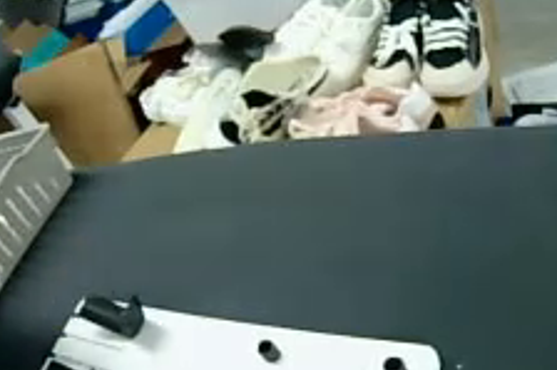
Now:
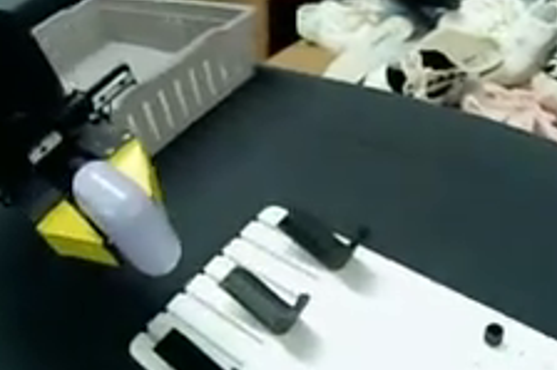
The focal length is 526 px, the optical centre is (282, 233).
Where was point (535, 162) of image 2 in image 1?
[310, 165]
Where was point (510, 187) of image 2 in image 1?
[286, 200]
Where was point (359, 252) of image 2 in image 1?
[147, 313]
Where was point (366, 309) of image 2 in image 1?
[161, 363]
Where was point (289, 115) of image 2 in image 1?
[100, 208]
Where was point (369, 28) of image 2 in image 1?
[203, 90]
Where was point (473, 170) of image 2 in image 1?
[251, 197]
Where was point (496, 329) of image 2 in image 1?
[267, 344]
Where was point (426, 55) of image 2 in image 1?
[248, 97]
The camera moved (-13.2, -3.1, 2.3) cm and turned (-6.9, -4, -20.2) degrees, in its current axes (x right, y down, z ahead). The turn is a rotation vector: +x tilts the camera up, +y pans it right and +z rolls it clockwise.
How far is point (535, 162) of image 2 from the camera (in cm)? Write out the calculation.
Same point in image 1: (310, 165)
Lens distortion: too large to triangulate
Estimated depth ≈ 40.2 cm
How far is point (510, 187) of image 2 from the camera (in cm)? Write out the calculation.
Same point in image 1: (286, 200)
Lens distortion: too large to triangulate
Estimated depth ≈ 38.9 cm
